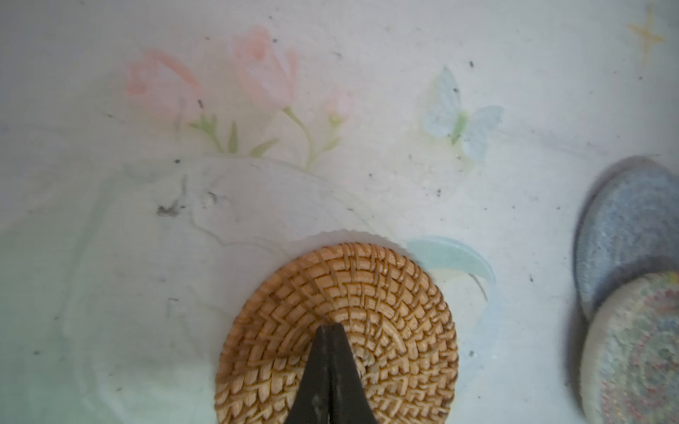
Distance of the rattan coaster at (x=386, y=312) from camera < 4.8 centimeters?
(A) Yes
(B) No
(B)
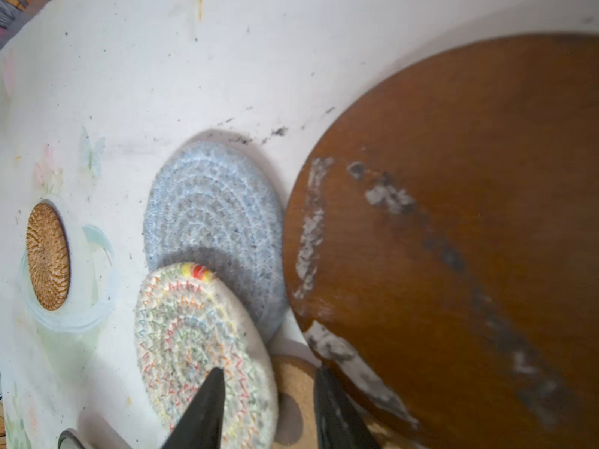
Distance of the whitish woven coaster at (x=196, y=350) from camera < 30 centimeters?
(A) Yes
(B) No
(A)
